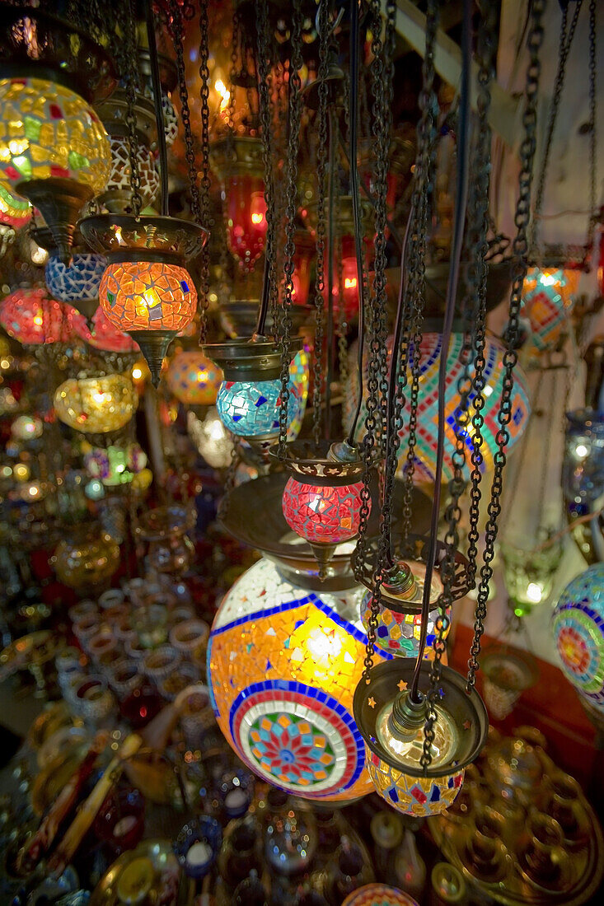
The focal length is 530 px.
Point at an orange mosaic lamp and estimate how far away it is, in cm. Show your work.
Pixel: (146, 277)
Opposite edges: (135, 217), (156, 384)
Size in pixels = sqrt((156 - 135)^2 + (384 - 217)^2) = 168 px
Real size ≈ 21.0 cm
Distance = focal length * real size / size in pixels = 530 * 21.0 / 168 = 66.2 cm
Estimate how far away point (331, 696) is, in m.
0.756
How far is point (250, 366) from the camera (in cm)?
74.4
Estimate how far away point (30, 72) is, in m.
0.628
